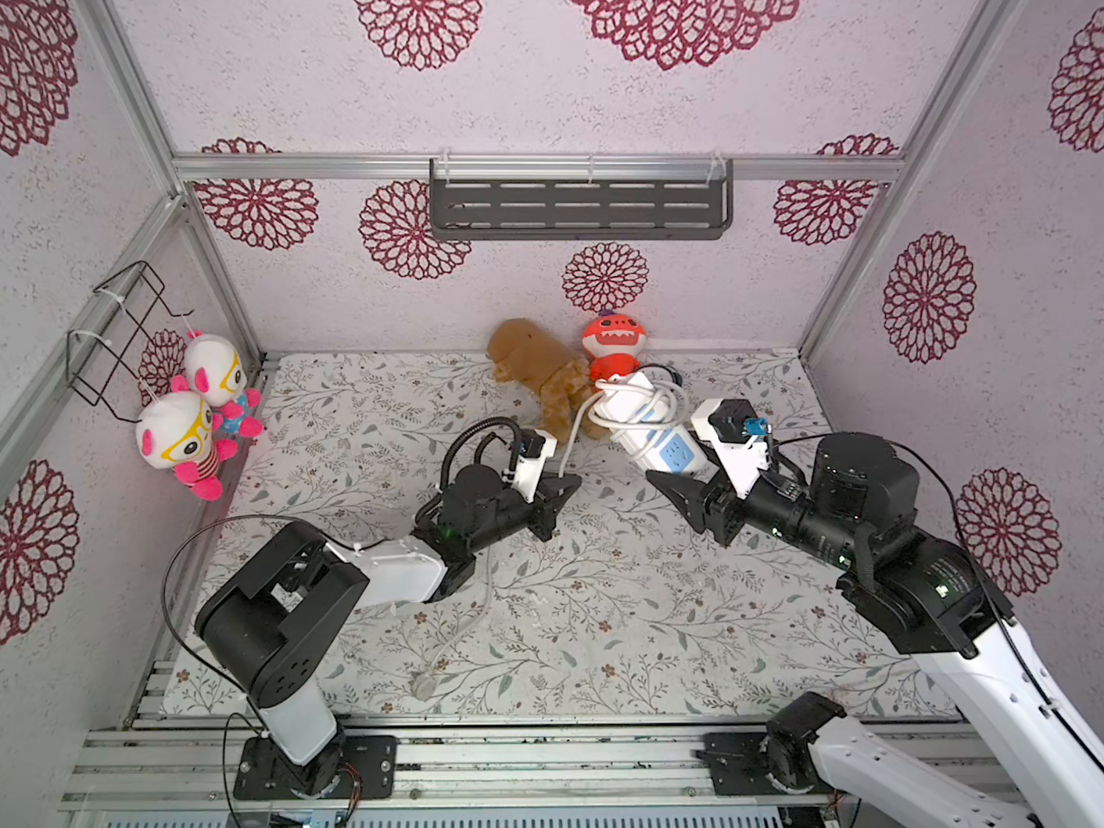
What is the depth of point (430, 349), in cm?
125.5
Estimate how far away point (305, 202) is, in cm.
100.8
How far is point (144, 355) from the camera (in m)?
0.909
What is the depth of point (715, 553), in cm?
95.3
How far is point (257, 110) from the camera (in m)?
0.889
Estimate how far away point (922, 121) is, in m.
0.894
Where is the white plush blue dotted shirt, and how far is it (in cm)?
(216, 374), 96.0 cm
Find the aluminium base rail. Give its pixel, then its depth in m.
(650, 772), 0.767 m
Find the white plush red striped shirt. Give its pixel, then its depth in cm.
(176, 431), 86.0 cm
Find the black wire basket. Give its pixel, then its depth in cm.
(131, 300), 82.0 cm
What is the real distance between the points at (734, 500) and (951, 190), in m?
0.712
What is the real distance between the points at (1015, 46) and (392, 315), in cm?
105.0
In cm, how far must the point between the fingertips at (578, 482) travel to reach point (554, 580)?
18.4
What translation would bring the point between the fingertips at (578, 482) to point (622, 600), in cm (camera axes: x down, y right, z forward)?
19.1, 7.5, 5.5
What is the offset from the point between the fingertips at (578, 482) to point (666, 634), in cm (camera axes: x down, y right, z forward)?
23.2, 13.5, 2.5
